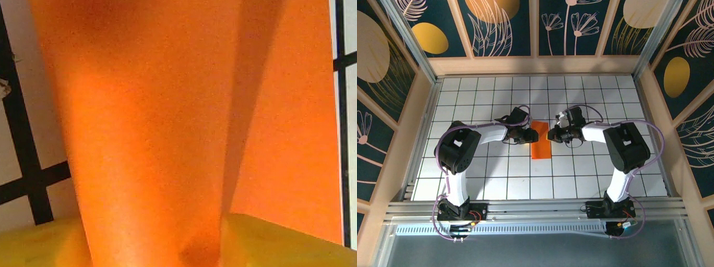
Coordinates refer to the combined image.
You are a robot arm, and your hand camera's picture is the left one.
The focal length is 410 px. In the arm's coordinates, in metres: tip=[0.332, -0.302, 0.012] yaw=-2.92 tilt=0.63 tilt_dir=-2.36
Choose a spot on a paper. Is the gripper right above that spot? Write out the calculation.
Paper: pixel (157, 38)
Going straight down, the gripper lands at: (149, 232)
Gap right in the picture ~ 0.001 m
Gap up in the picture ~ 0.044 m
Picture right, in the arm's axes = (cos(yaw), sin(yaw)) = (cos(-2.92), sin(-2.92)) = (-0.976, -0.220)
Picture up, in the arm's axes = (-sin(yaw), cos(yaw)) = (0.220, -0.976)
Move = gap right * picture right + gap up * picture up = 0.001 * (-0.976, -0.220) + 0.044 * (0.220, -0.976) = (0.009, -0.043) m
Goal = tip + move = (0.332, -0.302) + (0.009, -0.043) = (0.341, -0.345) m
Length of the move = sqrt(0.009**2 + (-0.043)**2) = 0.044 m
Lined up (within 0.02 m)? 0.044 >= 0.02, so no
